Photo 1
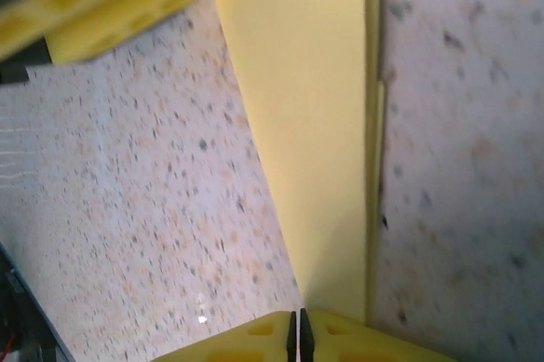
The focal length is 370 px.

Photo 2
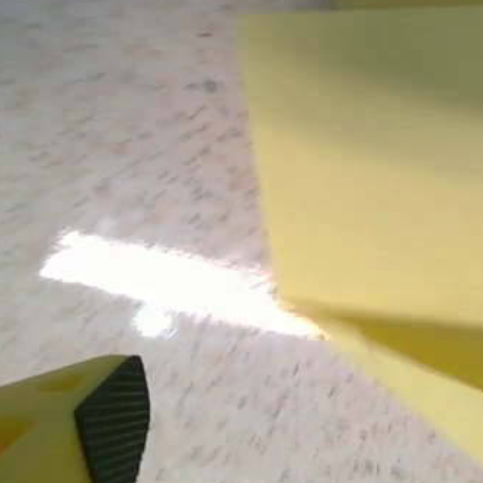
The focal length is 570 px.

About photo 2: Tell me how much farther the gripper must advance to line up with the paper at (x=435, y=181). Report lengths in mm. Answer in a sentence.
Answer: Along the gripper's pointing direction, the paper at (x=435, y=181) lies ahead of the fingertips by 78mm.
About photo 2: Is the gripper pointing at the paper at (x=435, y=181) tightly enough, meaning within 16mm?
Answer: no
